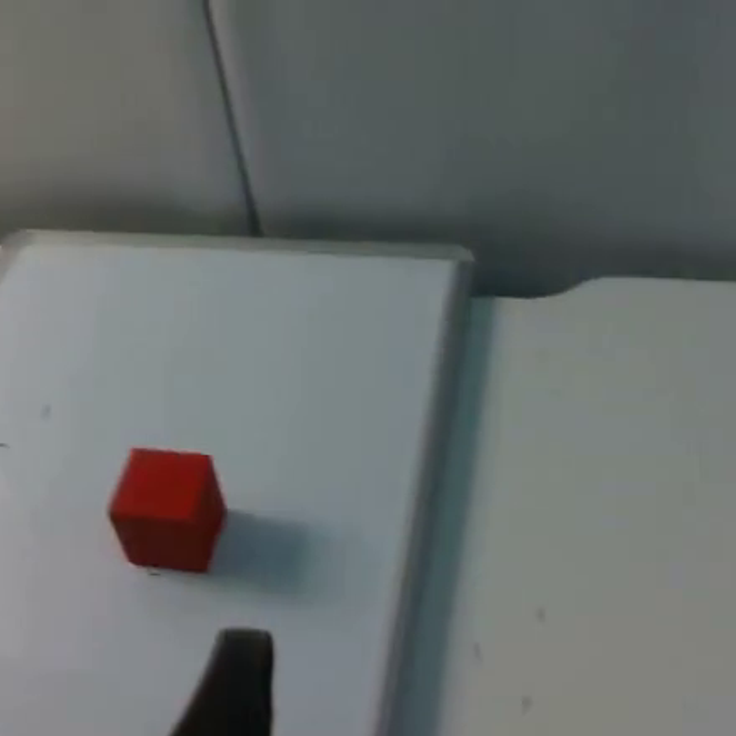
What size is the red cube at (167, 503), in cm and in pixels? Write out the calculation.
Physical size ≈ 6.8 cm
Edge pixels: (160, 568), (174, 452)
Size in pixels = √((174 − 160)² + (568 − 452)²) = 117 px
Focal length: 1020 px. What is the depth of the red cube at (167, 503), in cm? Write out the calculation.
Depth = focal length × physical size ÷ size in pixels = 1020 × 6.8 ÷ 117 = 59.3 cm
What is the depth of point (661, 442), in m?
0.60
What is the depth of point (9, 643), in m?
0.58
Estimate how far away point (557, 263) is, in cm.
76.8
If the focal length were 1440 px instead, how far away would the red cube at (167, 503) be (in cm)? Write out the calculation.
Depth = focal length × physical size ÷ size in pixels = 1440 × 6.8 ÷ 117 = 83.7 cm
